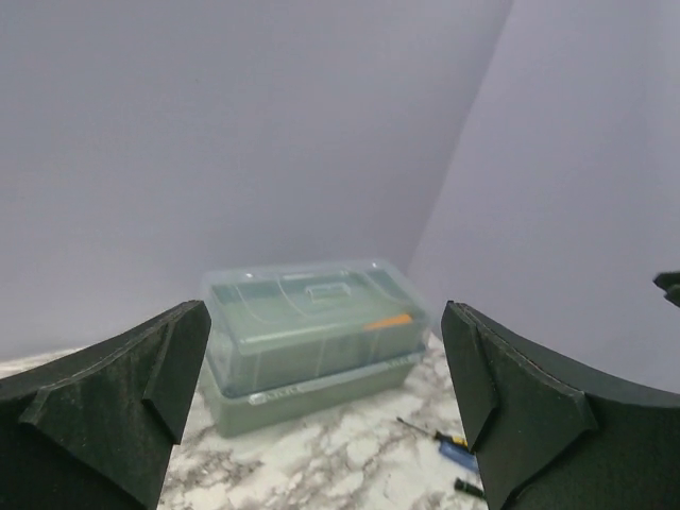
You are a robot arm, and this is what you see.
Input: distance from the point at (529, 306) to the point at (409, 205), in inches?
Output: 14.3
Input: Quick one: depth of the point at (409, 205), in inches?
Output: 40.7
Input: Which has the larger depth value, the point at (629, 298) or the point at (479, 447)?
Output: point at (629, 298)
